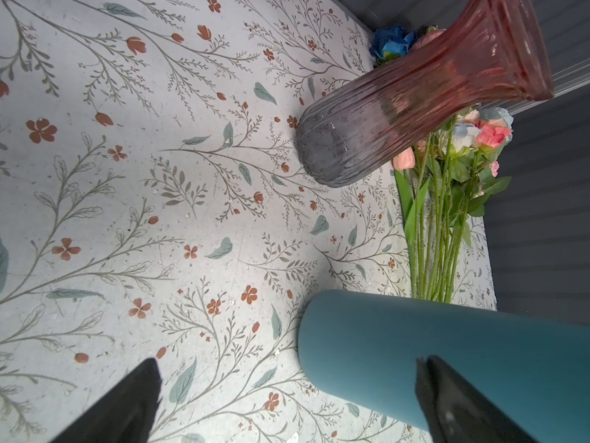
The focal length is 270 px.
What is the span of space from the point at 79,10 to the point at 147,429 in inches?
11.10

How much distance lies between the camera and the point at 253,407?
24.1 cm

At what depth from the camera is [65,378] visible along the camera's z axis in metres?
0.169

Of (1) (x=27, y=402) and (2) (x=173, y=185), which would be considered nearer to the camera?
(1) (x=27, y=402)

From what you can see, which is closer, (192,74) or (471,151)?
(192,74)

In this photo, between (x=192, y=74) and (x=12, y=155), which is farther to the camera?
(x=192, y=74)

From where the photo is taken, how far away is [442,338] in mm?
176

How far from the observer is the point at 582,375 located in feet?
0.423

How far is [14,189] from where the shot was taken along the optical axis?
0.169 m

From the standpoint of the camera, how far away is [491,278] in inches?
27.42

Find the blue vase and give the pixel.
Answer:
(444,352)

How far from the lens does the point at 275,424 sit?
25.1cm

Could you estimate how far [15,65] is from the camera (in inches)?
7.06

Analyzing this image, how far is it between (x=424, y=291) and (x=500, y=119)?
1.100 ft

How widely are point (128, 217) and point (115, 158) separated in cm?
4.5

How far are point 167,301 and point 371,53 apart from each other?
19.47 inches

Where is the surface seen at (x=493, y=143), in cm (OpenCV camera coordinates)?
(36.4, -13.4, 49.4)

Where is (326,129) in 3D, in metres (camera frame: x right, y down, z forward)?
(0.033, -0.091, 0.284)
